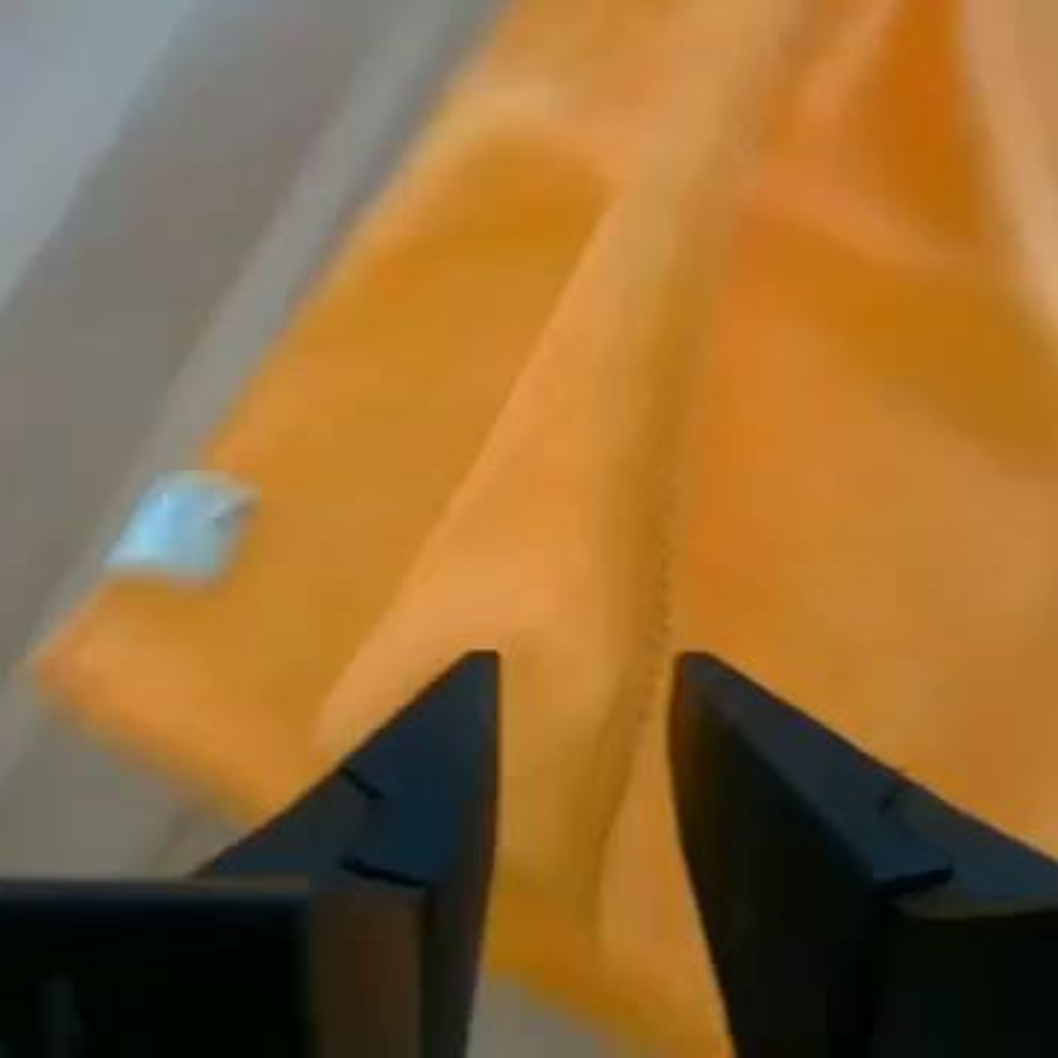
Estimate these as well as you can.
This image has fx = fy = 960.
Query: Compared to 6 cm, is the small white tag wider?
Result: No.
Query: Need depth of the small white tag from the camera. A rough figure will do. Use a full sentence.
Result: From the lens, the small white tag is about 19 cm away.
